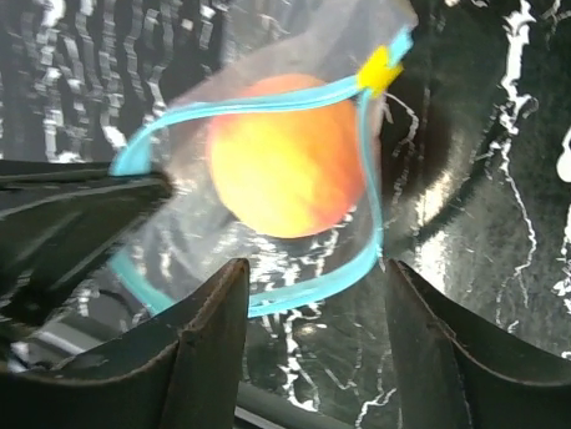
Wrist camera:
how far is it the spot at pixel (399, 276) to the spot at pixel (284, 276)
A. 2.1 centimeters
B. 20.1 centimeters
C. 4.4 centimeters
D. 9.4 centimeters
B. 20.1 centimeters
Which of the two, the spot at pixel (101, 374) or the spot at pixel (87, 311), is further from the camera?
A. the spot at pixel (101, 374)
B. the spot at pixel (87, 311)
B. the spot at pixel (87, 311)
camera to the spot at pixel (398, 242) distance pls
A. 27.3 centimeters
B. 16.0 centimeters
A. 27.3 centimeters
Which is farther out, the spot at pixel (284, 276) or the spot at pixel (429, 361)?
A. the spot at pixel (284, 276)
B. the spot at pixel (429, 361)
A. the spot at pixel (284, 276)
Which of the spot at pixel (399, 276) and the spot at pixel (503, 163) is the camera farther from?
A. the spot at pixel (399, 276)
B. the spot at pixel (503, 163)
B. the spot at pixel (503, 163)
Determine the distance from the spot at pixel (503, 163) to the spot at pixel (429, 361).
A. 17.2 centimeters
B. 29.2 centimeters
A. 17.2 centimeters
